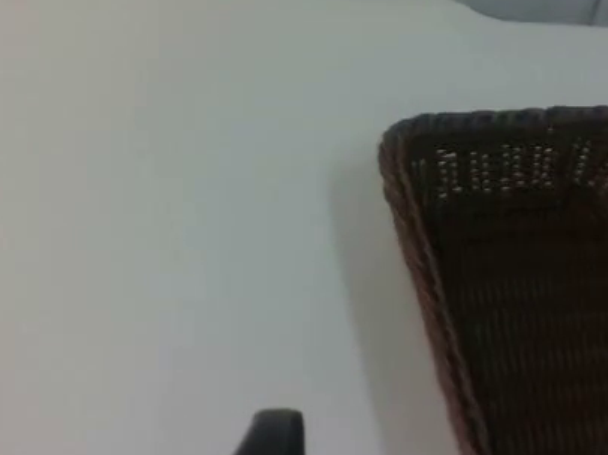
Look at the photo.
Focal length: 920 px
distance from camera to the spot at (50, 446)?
In camera coordinates, the spot at (50, 446) has a depth of 472 millimetres.
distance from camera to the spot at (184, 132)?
In camera coordinates, the spot at (184, 132) has a depth of 628 millimetres.
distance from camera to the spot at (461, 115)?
In camera coordinates, the spot at (461, 115) has a depth of 570 millimetres.
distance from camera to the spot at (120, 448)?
In camera coordinates, the spot at (120, 448) has a depth of 475 millimetres.
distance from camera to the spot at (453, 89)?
In camera coordinates, the spot at (453, 89) has a depth of 683 millimetres.
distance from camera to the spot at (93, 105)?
In camera coordinates, the spot at (93, 105) has a depth of 636 millimetres.
